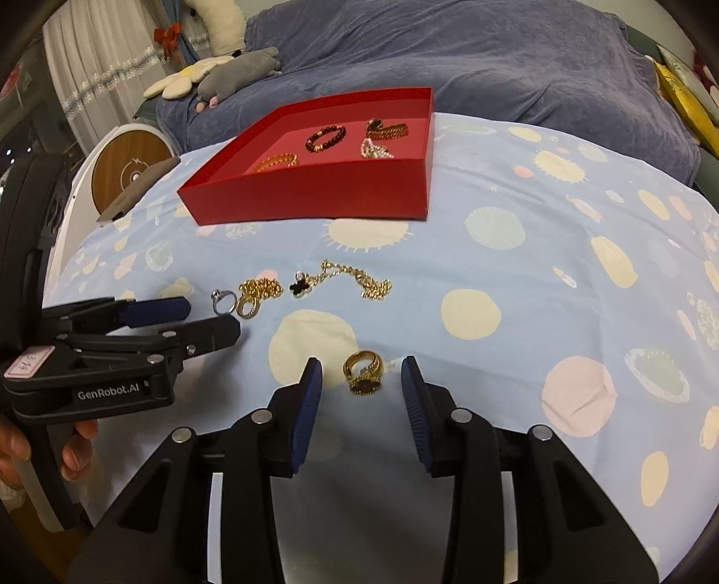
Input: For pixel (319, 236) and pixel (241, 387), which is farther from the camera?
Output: pixel (319, 236)
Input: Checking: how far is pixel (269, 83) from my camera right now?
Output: around 32.8 inches
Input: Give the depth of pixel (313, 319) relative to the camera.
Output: around 6.4 inches
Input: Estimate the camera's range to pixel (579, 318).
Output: around 5.0 inches
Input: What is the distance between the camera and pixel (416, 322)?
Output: around 5.8 inches
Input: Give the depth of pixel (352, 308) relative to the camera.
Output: around 6.4 inches
